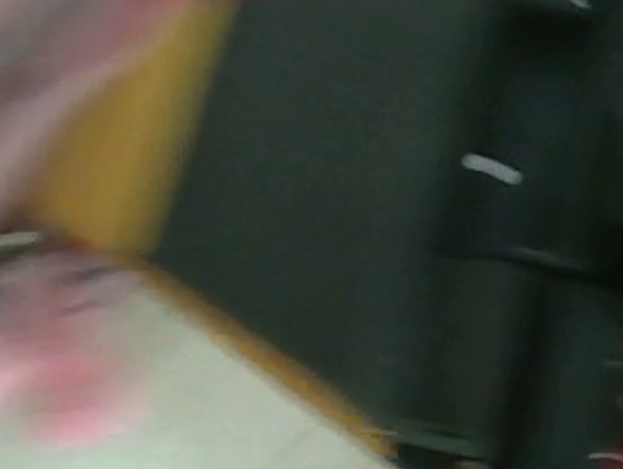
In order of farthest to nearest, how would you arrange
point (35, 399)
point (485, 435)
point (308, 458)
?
point (308, 458)
point (35, 399)
point (485, 435)

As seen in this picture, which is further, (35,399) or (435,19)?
(35,399)

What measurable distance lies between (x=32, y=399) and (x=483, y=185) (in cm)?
13.3

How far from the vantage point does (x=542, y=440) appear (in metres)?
0.080

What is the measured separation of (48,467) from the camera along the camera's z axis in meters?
0.190

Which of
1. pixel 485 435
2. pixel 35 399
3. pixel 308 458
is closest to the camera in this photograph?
pixel 485 435

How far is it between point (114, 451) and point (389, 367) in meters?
0.134

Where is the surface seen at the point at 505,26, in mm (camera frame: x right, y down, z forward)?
(20, -21, 93)

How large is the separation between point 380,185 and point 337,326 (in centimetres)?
1.5

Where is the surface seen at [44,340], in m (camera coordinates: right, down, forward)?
(-0.056, 0.023, 0.192)

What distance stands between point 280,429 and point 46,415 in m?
0.065

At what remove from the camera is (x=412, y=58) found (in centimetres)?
9.1

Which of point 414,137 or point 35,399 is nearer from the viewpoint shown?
point 414,137

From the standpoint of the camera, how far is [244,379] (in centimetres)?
22.5

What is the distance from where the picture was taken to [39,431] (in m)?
0.190

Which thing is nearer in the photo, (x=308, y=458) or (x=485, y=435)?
(x=485, y=435)

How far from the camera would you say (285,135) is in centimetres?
9.1

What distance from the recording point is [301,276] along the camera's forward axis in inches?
3.37

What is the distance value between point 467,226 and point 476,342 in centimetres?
1.1

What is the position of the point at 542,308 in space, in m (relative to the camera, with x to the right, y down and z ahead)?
(0.022, 0.007, 0.083)

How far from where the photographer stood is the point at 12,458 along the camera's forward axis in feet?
0.608

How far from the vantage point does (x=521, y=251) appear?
8.4 cm
